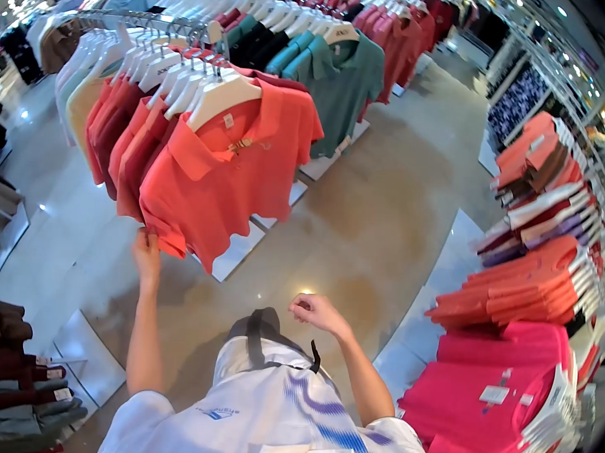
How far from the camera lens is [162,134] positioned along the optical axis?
36.0cm

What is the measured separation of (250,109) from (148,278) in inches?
14.58

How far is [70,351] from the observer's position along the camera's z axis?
103.1 centimetres

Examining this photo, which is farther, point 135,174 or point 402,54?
point 402,54

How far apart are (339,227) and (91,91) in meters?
1.55

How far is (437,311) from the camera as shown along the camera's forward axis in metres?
0.98

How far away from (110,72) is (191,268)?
1.17 meters

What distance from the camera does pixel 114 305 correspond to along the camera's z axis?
1303mm

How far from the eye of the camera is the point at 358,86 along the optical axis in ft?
2.47

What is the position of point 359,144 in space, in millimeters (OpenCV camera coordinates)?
(538, -743, 2227)

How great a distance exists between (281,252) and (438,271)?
4.058 ft

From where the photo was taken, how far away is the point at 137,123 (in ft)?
1.19

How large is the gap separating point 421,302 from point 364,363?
144.9 centimetres

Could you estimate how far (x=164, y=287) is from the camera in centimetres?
131.2

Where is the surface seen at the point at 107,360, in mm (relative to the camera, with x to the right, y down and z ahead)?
(-1246, 906, 1136)

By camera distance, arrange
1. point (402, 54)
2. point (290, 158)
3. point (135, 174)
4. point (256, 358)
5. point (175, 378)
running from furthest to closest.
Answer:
point (175, 378) > point (402, 54) > point (290, 158) > point (256, 358) > point (135, 174)

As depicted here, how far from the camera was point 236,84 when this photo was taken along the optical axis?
347 millimetres

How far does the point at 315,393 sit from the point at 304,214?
1.39m

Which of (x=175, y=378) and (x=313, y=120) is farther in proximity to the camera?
(x=175, y=378)

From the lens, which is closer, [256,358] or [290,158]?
[256,358]

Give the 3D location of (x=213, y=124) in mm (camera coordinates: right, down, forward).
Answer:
(-148, -176, 393)

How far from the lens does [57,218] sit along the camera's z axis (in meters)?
1.45

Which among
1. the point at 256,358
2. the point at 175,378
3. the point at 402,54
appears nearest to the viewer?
the point at 256,358
